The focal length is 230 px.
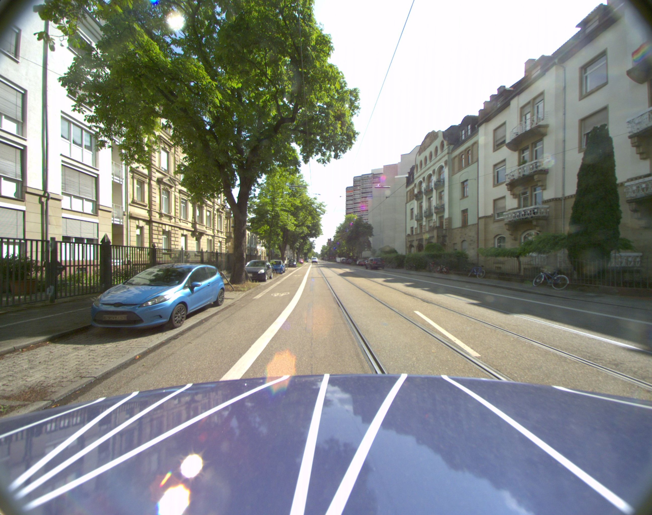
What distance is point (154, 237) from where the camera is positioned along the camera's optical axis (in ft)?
65.3

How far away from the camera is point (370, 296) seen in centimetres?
985

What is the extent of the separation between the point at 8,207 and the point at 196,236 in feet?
54.8

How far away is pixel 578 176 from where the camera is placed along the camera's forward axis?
11.0 m

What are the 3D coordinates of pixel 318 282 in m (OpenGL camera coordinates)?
(-0.61, -1.52, -15.57)

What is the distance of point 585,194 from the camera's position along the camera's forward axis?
10.5m

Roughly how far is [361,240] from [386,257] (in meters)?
20.6

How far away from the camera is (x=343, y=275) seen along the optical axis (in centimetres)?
2106

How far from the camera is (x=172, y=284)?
6.98 metres

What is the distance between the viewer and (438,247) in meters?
25.7

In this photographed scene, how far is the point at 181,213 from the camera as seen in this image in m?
24.6

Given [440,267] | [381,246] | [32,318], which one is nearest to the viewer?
[32,318]

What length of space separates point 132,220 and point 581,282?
94.9 feet

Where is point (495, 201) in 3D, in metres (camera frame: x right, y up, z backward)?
(16.80, 5.82, -22.91)

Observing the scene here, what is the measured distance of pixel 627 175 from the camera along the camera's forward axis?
13125 mm

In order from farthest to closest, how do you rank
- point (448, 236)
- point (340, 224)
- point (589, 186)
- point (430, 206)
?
point (340, 224) → point (430, 206) → point (448, 236) → point (589, 186)

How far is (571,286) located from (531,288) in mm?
1672

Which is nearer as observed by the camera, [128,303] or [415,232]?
[128,303]

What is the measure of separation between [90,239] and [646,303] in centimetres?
2707

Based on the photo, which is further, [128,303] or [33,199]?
[33,199]

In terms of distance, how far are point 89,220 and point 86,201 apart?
1.25 m

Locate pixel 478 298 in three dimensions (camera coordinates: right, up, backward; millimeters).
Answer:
(6292, -1587, -9558)

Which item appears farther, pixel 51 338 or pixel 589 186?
pixel 589 186
